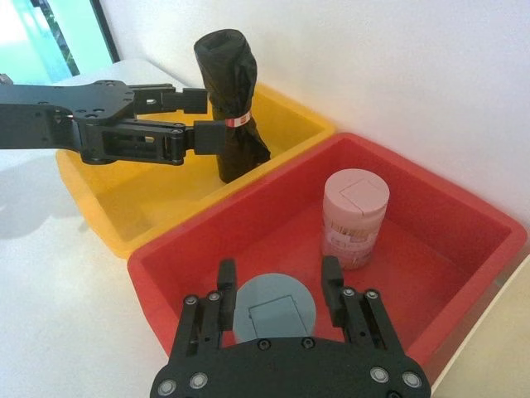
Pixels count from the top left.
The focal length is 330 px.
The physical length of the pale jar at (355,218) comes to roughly 86 millimetres.
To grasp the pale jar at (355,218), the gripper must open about 46 millimetres.
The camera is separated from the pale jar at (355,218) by 240 millimetres.
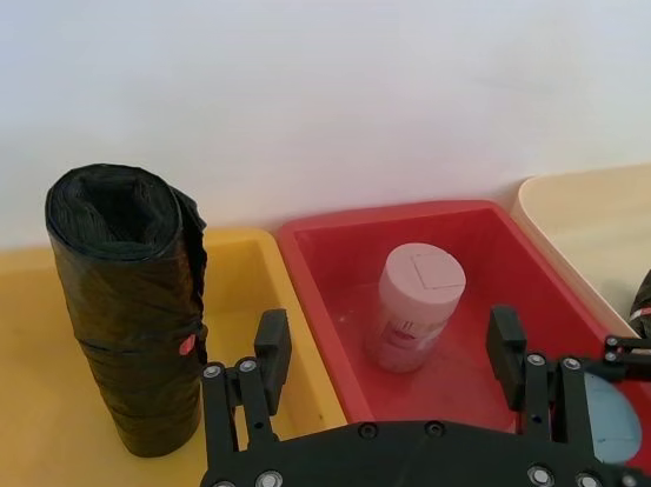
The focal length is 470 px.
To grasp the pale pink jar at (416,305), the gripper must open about 45 millimetres.
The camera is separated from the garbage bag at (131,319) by 161 millimetres.
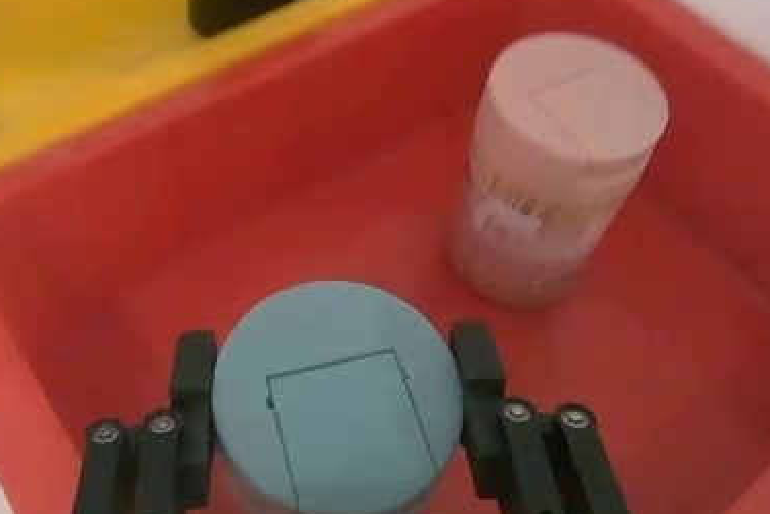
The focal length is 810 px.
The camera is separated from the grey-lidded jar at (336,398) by 160 millimetres.
